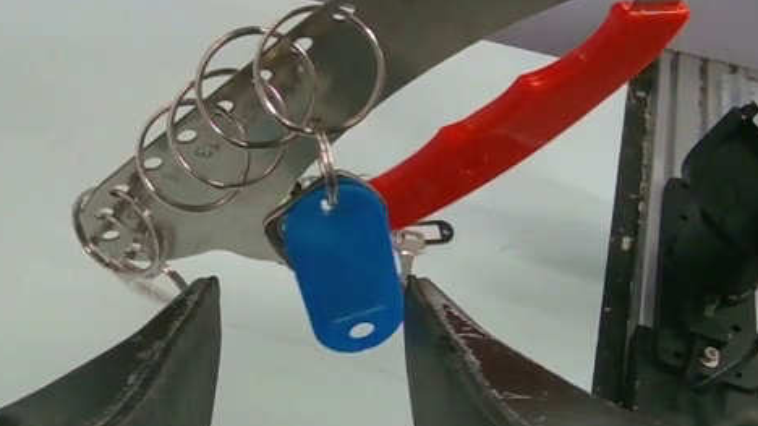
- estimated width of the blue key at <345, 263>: 23 mm
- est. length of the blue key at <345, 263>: 41 mm
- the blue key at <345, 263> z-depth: 153 mm
